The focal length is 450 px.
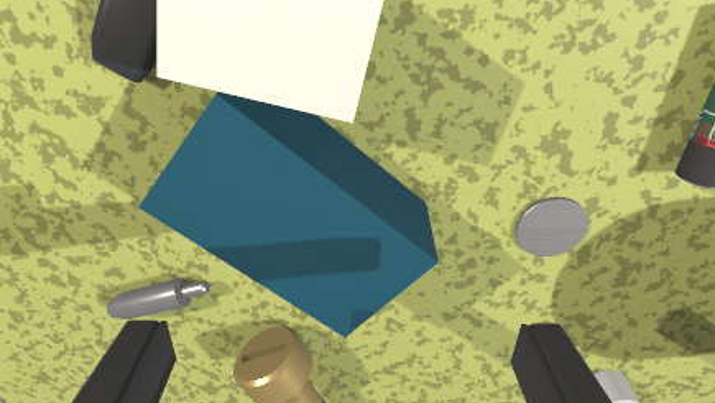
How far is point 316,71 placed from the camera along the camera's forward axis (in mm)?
102

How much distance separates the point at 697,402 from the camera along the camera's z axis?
213mm

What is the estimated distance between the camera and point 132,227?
0.564 ft

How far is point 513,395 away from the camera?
8.46 inches

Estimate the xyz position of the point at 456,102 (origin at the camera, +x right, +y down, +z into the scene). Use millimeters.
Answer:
(31, -31, 145)

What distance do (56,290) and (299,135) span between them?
141mm

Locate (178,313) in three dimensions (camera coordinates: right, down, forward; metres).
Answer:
(-0.078, 0.049, 0.194)

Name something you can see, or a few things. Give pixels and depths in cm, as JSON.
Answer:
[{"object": "coin", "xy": [551, 226], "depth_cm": 16.5}, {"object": "USB stick", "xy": [129, 10], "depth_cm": 12.7}, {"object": "cap", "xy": [620, 393], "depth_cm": 19.3}, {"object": "bolt", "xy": [280, 377], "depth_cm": 17.2}, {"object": "plug", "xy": [155, 298], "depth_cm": 17.6}, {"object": "block", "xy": [295, 209], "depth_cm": 12.6}]

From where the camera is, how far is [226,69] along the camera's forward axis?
0.102m

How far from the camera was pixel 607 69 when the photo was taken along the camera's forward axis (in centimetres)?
13.9

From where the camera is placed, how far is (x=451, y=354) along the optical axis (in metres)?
0.202

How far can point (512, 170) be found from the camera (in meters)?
0.156
